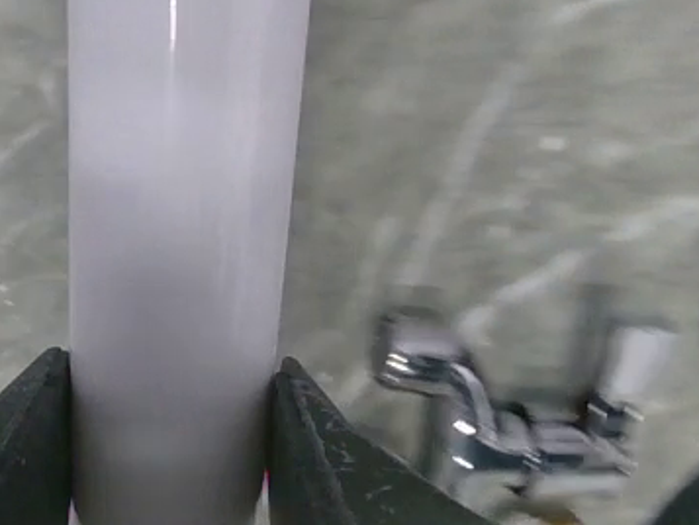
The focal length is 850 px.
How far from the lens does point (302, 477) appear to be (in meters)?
0.10

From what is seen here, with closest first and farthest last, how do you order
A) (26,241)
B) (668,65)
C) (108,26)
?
1. (108,26)
2. (26,241)
3. (668,65)

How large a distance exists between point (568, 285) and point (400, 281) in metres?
0.06

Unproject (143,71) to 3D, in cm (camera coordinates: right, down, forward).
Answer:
(-2.5, -2.4, 10.2)

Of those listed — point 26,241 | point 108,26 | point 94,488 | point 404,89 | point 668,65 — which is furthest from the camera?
point 668,65

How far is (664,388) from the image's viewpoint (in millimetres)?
302

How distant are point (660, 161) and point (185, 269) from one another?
201 mm

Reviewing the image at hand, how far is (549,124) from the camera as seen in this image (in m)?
0.26

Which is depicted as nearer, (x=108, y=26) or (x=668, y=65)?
(x=108, y=26)

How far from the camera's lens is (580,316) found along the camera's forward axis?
0.28 meters

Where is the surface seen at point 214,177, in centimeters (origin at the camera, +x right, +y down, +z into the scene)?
(-1.8, -1.1, 10.8)

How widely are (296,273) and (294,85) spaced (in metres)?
0.13

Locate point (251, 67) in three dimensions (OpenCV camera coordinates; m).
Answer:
(-0.013, -0.025, 0.106)

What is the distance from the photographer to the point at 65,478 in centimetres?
11.6

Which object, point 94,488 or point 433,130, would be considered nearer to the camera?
point 94,488

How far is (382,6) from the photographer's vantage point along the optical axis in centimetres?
22.9

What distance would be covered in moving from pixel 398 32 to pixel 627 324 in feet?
0.41

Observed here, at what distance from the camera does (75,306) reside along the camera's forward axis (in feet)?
0.39

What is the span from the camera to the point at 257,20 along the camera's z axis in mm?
104

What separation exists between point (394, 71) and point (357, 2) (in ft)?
0.07

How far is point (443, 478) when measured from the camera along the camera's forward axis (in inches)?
10.33

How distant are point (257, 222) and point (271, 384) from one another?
3.0 cm

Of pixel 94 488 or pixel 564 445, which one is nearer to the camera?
pixel 94 488
